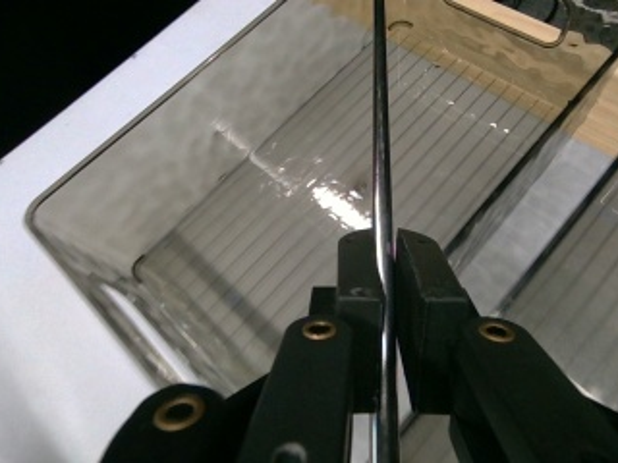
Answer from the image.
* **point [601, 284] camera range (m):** 0.198
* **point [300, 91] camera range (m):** 0.273
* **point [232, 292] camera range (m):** 0.239
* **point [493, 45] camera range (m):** 0.251
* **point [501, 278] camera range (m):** 0.208
